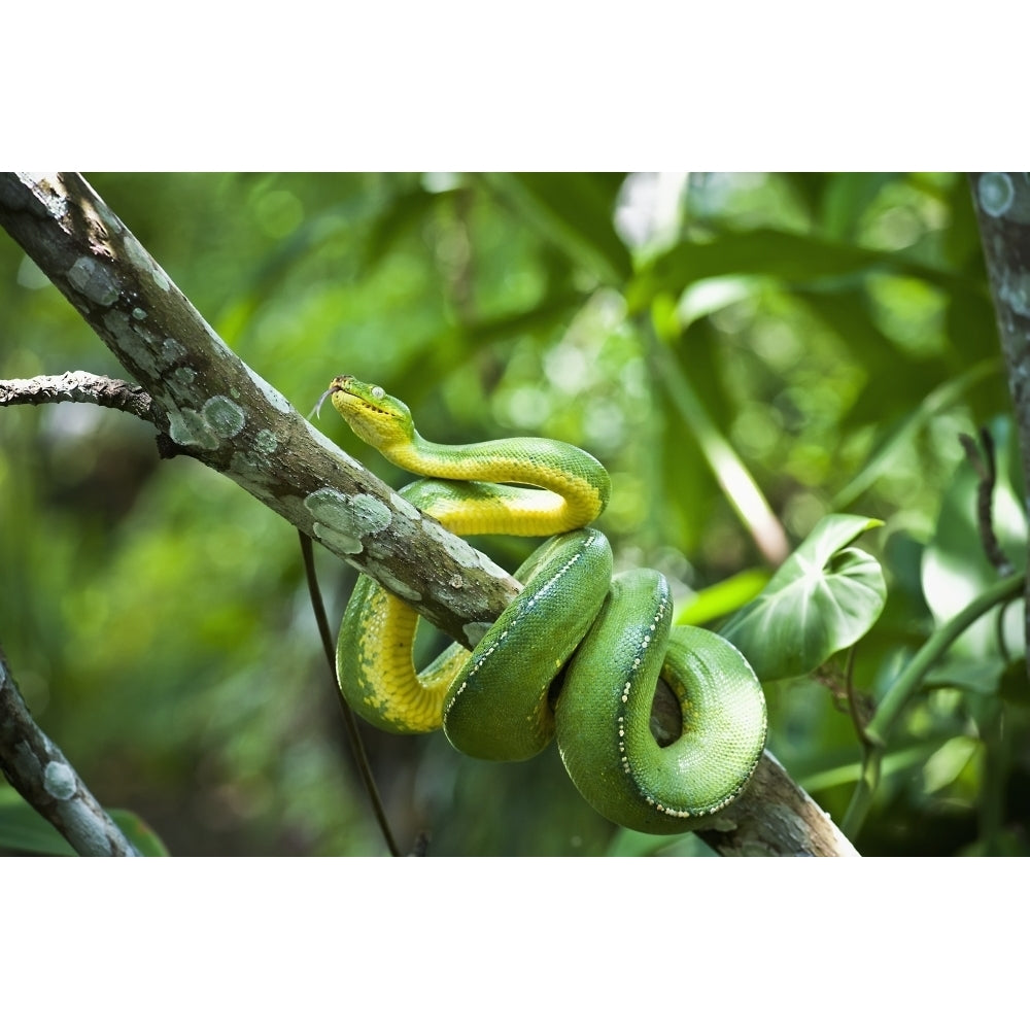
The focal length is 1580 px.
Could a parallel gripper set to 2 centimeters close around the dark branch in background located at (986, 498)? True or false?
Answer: true
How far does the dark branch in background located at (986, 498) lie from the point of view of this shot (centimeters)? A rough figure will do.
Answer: Depth: 94 centimeters.
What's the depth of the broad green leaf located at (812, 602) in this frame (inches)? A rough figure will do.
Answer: About 34 inches from the camera.
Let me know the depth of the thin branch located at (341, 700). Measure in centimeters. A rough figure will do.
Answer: 89 centimeters or so.
